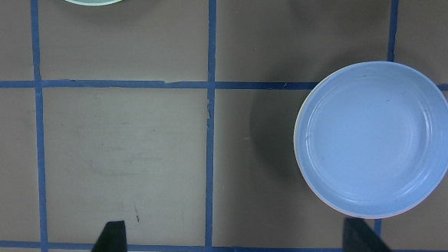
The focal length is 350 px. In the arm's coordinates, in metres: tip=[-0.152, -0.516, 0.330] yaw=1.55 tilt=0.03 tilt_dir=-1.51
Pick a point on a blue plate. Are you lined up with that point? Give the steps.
Blue plate: pixel (372, 124)
Where the gripper would land: (220, 114)
Offset right in the picture ~ 0.208 m
Offset up in the picture ~ -0.014 m
Picture right, in the arm's axes = (cos(yaw), sin(yaw)) = (cos(1.55), sin(1.55)) = (0.021, 1.000)
Picture up, in the arm's axes = (-sin(yaw), cos(yaw)) = (-1.000, 0.021)
Move = offset right * picture right + offset up * picture up = 0.208 * (0.021, 1.000) + (-0.014) * (-1.000, 0.021) = (0.018, 0.208) m
Target = tip + move = (-0.152, -0.516) + (0.018, 0.208) = (-0.134, -0.308) m
Length of the move = sqrt(0.018**2 + 0.208**2) = 0.209 m
Lined up (within 0.02 m)? 0.209 >= 0.02, so no
